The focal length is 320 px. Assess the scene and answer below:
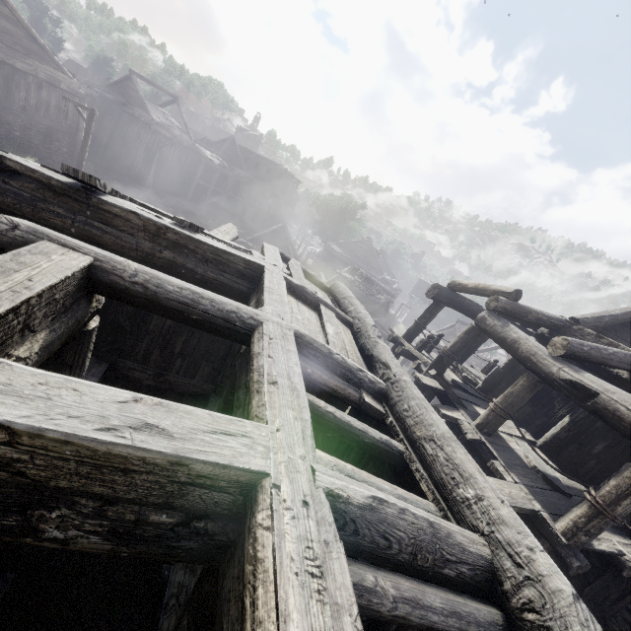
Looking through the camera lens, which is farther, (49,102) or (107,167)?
(107,167)

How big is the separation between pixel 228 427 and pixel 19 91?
2731 centimetres

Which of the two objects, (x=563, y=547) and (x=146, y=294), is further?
(x=563, y=547)

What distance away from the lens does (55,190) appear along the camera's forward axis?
487cm

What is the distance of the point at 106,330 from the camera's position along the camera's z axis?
5.90 meters

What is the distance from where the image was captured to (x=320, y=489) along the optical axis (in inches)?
74.7

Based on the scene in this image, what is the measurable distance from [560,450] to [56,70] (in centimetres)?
3052

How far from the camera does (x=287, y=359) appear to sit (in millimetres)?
3113

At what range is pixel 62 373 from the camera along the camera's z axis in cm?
350

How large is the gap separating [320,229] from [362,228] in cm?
779

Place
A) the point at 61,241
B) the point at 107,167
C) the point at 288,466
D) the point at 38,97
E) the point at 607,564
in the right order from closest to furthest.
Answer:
the point at 288,466 → the point at 61,241 → the point at 607,564 → the point at 38,97 → the point at 107,167

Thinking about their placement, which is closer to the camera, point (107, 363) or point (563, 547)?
point (563, 547)

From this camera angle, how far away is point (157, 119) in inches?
1198

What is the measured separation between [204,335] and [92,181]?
310 cm

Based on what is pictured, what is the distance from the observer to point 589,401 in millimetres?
5371

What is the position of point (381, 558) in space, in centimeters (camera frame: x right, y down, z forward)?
(44, 161, 209)

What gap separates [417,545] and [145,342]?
19.0 ft

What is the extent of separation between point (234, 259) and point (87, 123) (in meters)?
17.8

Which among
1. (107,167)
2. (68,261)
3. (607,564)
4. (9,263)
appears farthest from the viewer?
(107,167)

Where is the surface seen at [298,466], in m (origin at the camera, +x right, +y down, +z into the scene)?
(-0.11, 0.93, 1.93)

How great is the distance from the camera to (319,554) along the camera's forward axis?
5.02 ft

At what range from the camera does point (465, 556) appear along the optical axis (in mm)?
2359

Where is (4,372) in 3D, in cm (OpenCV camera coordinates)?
(-157, 29, 159)
